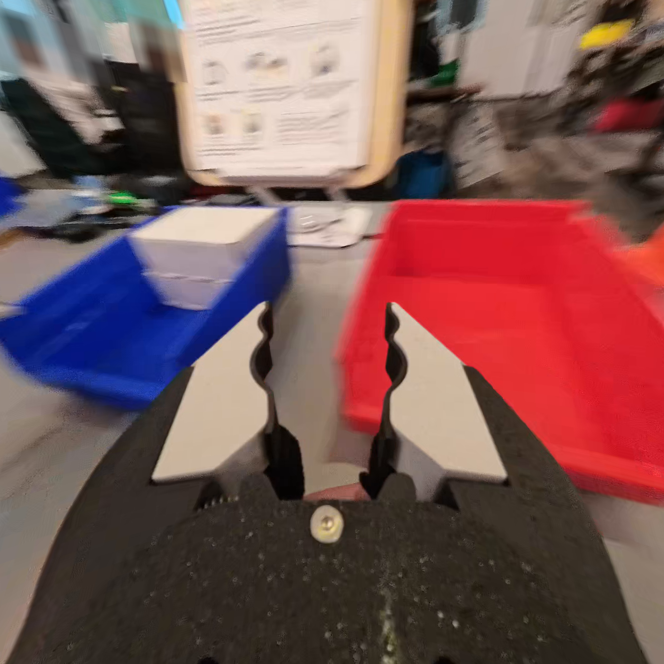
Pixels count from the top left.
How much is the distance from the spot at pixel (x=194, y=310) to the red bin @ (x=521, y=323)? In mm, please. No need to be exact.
435 millimetres
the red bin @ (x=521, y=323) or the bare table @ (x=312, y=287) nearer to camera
the red bin
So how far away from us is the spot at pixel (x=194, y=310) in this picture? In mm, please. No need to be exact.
411 millimetres
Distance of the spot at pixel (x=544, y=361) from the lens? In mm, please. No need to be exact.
289 millimetres
